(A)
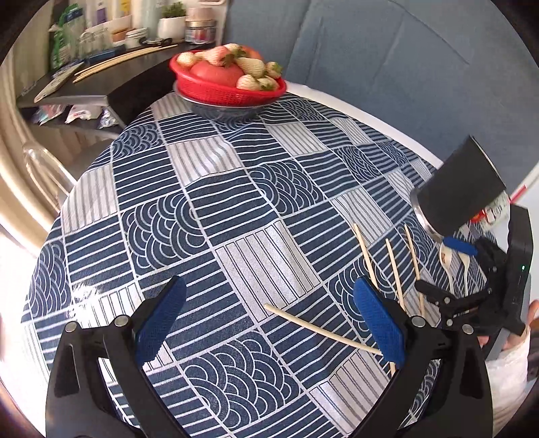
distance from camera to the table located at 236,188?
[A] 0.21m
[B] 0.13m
A

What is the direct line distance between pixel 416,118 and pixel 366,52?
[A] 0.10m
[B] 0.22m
B

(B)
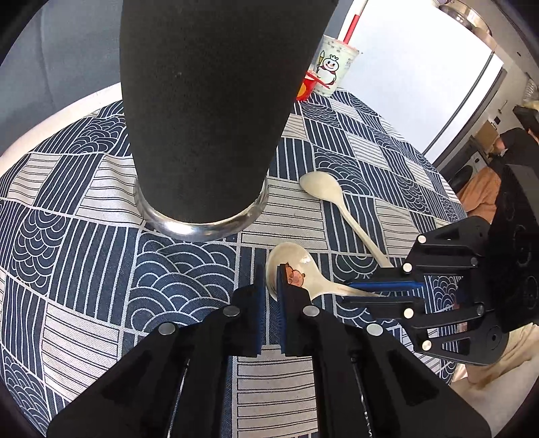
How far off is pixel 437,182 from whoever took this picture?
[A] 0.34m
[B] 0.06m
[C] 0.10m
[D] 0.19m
A

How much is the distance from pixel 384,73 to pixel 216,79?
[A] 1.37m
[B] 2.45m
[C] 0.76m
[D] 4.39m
C

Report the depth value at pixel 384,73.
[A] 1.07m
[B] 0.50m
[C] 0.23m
B

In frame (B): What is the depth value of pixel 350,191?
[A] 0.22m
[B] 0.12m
A

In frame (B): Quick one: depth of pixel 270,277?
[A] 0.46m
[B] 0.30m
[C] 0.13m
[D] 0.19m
C

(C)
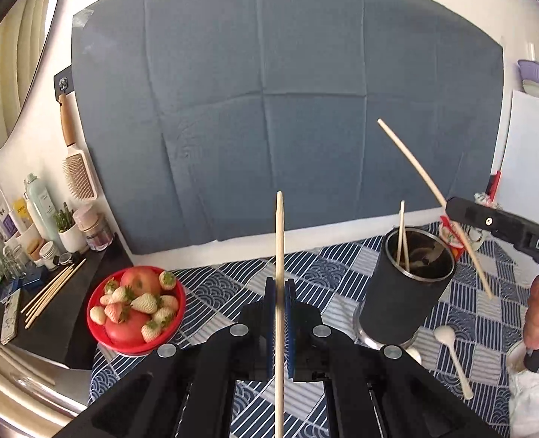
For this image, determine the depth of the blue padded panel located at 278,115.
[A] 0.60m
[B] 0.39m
B

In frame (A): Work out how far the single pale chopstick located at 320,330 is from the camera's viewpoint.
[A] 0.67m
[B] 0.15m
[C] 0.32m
B

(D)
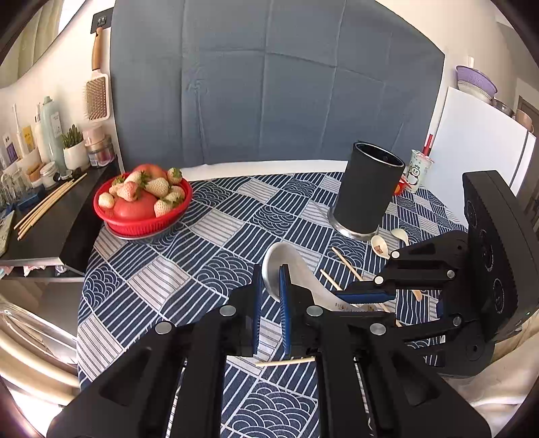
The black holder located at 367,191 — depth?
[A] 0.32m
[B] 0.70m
A

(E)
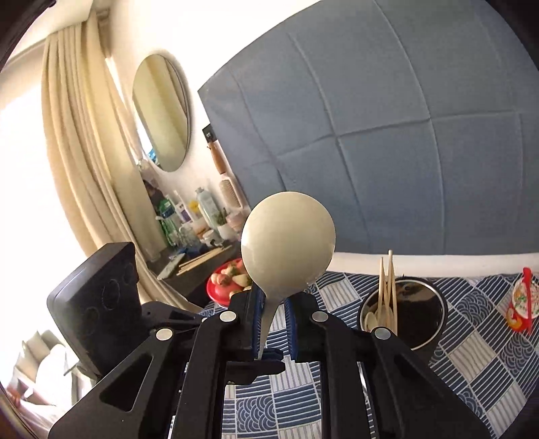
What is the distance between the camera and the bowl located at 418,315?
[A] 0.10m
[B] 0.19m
B

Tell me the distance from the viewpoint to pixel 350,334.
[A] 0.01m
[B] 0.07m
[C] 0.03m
B

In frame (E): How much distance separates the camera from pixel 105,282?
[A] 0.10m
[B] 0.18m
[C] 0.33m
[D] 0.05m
A

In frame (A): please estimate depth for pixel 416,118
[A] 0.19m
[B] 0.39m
B

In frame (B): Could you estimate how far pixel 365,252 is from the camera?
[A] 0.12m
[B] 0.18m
B

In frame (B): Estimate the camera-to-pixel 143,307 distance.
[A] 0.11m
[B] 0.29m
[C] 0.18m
A

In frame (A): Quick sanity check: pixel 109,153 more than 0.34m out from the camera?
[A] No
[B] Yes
A

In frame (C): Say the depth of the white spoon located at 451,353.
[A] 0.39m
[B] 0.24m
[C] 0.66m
B

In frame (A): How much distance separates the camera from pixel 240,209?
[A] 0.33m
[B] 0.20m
B

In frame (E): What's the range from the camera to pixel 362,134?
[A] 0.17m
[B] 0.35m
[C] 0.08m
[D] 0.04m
B

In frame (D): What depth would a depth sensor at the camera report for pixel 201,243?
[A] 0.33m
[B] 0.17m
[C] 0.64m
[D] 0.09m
A

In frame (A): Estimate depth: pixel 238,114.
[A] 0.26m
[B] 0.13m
A

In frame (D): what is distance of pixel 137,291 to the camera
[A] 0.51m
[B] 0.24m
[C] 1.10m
B

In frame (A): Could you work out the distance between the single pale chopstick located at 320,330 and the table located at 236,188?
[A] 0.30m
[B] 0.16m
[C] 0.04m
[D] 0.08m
B

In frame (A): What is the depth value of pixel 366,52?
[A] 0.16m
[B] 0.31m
B

